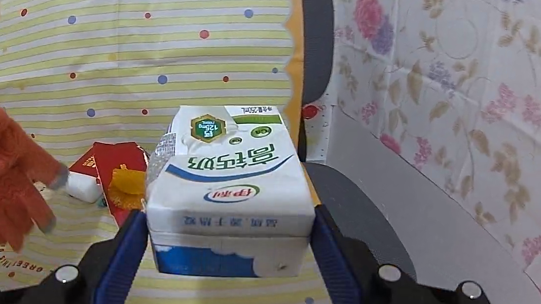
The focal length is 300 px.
A grasp on the milk carton requires a jaw opening of about 64 mm.
Seen from the camera, the milk carton lies at a depth of 109 mm.
